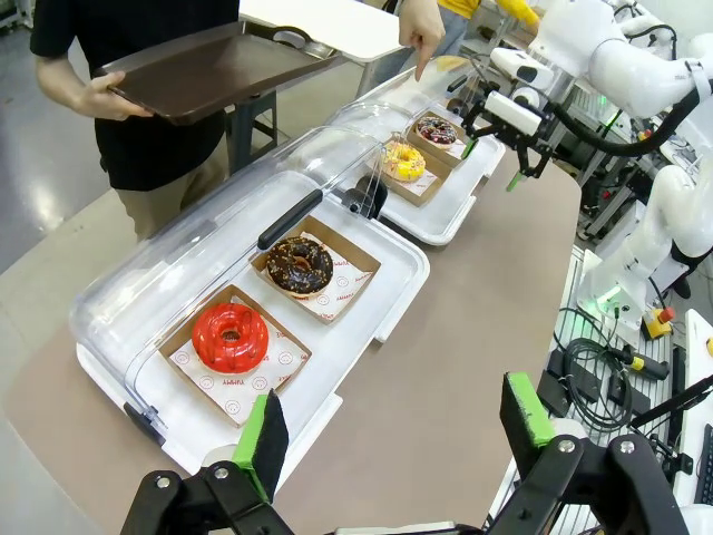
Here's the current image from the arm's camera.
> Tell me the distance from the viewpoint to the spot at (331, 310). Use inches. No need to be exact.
23
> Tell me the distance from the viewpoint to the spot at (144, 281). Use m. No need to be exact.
0.50
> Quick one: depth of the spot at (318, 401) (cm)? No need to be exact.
50
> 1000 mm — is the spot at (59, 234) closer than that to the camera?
no
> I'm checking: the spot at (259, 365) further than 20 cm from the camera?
yes
